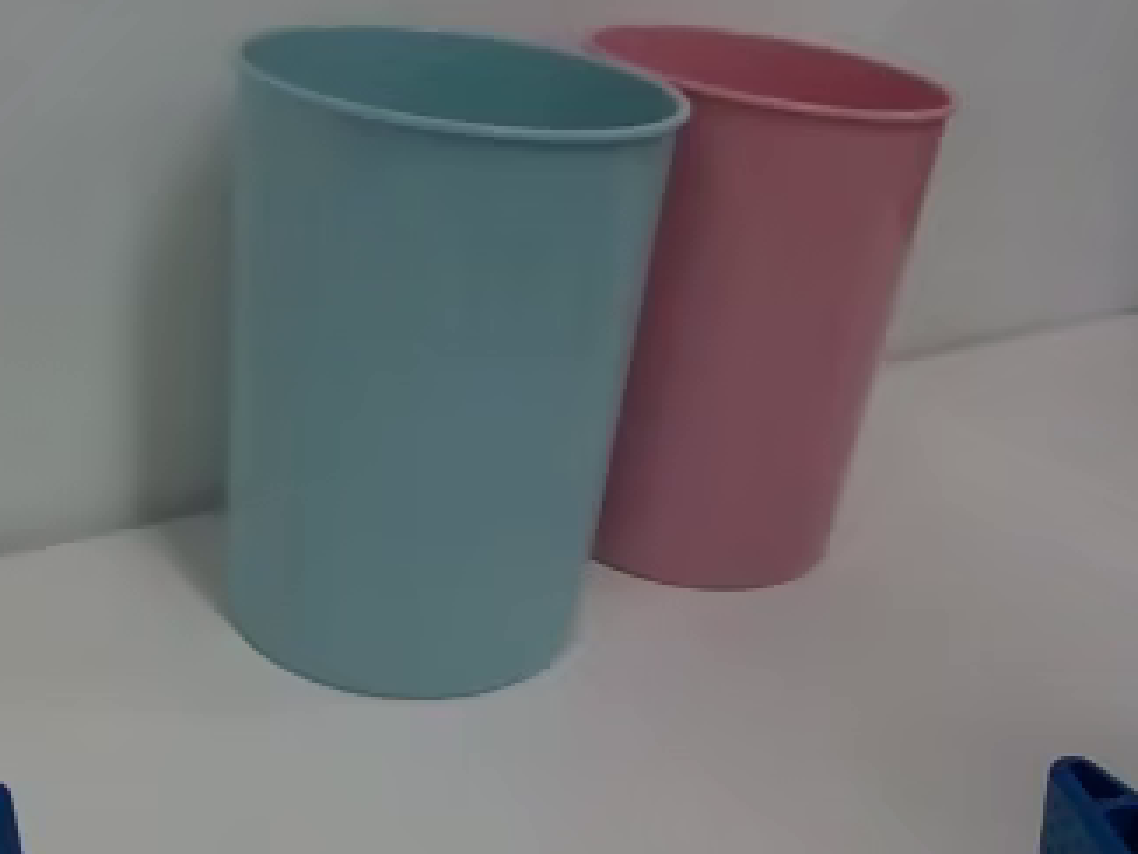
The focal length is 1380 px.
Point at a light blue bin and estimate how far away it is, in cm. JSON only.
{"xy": [435, 302], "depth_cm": 44.1}
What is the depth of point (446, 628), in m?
0.497
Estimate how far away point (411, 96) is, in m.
0.567
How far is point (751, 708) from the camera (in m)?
0.530
